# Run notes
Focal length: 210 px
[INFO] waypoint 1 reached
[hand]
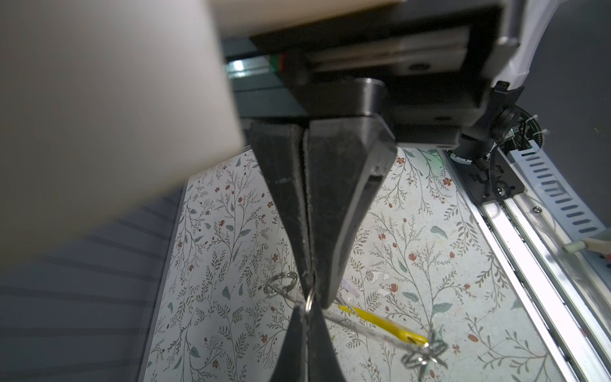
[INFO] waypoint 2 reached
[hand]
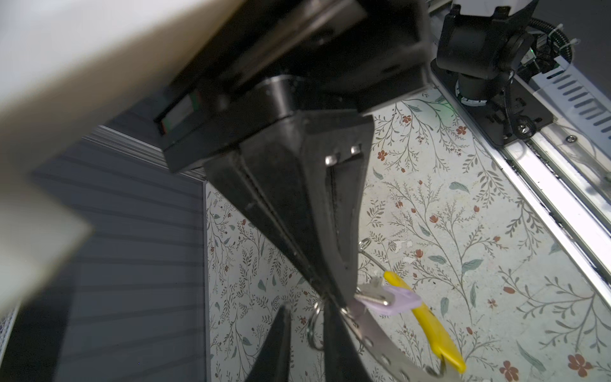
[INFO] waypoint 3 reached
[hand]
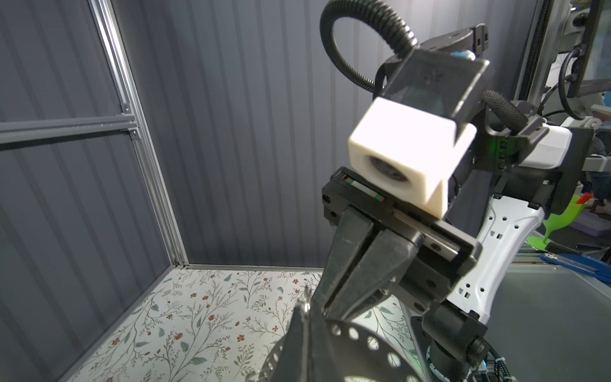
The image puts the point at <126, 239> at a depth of 60.5 centimeters.
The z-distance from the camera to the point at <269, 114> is 58.6 centimeters.
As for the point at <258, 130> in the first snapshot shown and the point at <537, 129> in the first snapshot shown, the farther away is the point at <537, 129> in the first snapshot shown.
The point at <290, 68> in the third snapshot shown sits 54.2 centimeters from the camera.
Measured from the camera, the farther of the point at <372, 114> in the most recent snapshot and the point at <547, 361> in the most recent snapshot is the point at <547, 361> in the most recent snapshot.
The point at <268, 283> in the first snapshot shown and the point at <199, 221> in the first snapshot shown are 30.8 centimeters apart.
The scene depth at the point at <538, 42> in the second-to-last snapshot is 32.3 centimeters.
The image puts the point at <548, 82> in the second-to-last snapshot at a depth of 30.9 centimeters.
